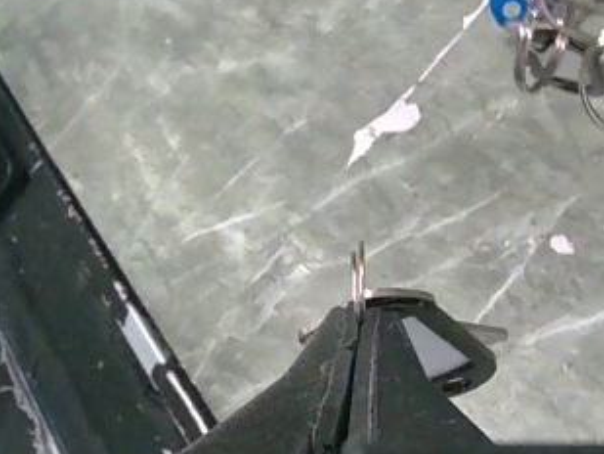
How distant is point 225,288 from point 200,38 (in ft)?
0.39

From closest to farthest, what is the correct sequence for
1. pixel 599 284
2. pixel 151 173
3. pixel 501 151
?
pixel 599 284, pixel 501 151, pixel 151 173

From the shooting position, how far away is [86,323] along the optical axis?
1.231 feet

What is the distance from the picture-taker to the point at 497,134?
0.28 meters

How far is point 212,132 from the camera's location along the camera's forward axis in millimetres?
361

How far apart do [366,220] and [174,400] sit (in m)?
0.10

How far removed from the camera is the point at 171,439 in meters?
0.33

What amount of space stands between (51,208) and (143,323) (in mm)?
88

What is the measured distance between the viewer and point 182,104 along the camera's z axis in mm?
377

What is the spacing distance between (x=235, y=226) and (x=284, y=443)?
256 millimetres

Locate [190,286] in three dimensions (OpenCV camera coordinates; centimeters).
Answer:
(-4.3, 2.4, 34.6)

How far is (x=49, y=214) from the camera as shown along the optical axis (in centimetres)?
40.8

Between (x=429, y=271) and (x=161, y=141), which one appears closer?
(x=429, y=271)

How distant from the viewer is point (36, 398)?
0.38m

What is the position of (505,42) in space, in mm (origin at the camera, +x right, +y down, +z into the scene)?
(71, -64, 288)

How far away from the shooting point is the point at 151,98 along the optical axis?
15.34 inches

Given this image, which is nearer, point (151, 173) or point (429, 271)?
point (429, 271)

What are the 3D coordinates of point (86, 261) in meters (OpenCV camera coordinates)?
(-0.093, 0.015, 0.385)

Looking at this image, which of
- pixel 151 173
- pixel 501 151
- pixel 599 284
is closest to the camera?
pixel 599 284

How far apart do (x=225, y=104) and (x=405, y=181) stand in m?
0.10

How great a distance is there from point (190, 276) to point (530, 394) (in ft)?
0.49

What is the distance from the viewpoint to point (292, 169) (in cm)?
33.1
